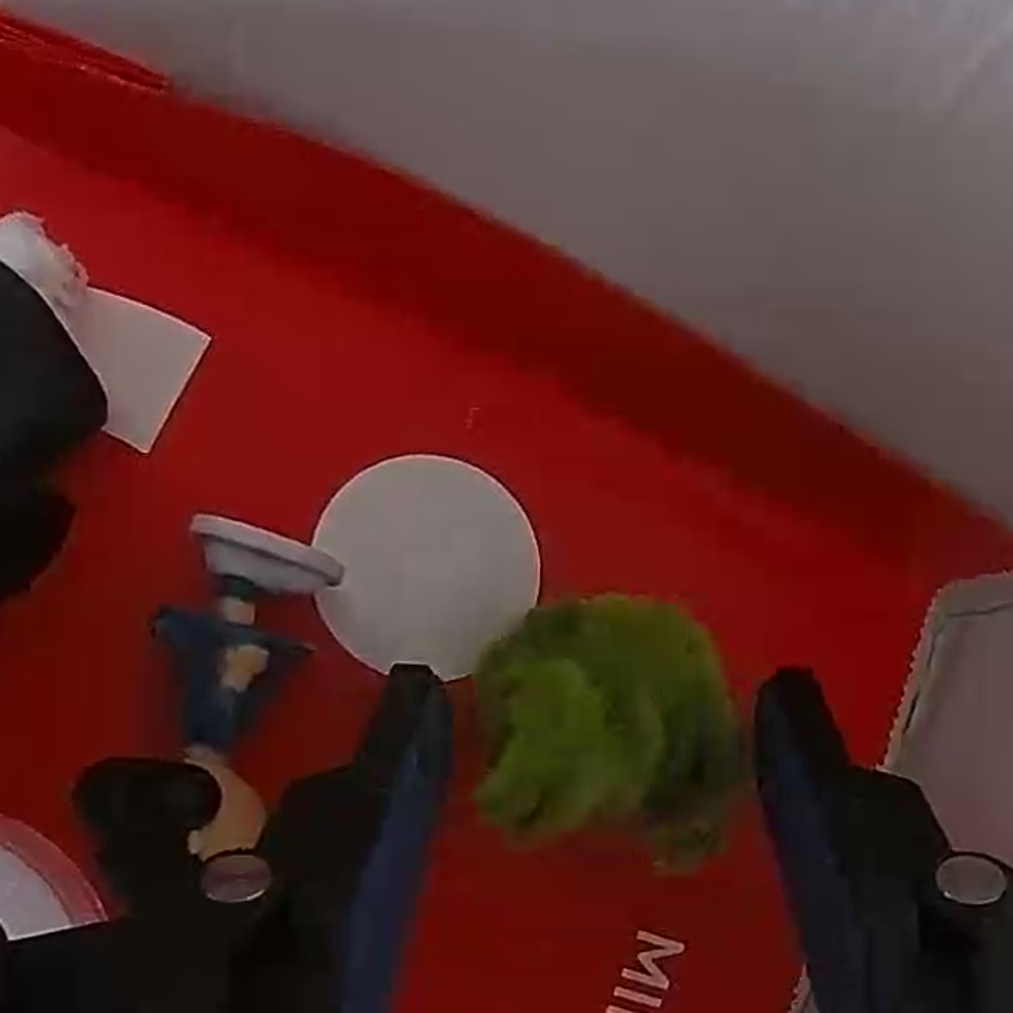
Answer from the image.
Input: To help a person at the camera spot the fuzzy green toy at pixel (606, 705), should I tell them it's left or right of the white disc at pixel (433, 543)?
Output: right
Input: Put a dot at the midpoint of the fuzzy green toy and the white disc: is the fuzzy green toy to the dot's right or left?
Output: right
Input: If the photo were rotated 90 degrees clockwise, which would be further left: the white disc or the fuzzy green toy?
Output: the fuzzy green toy
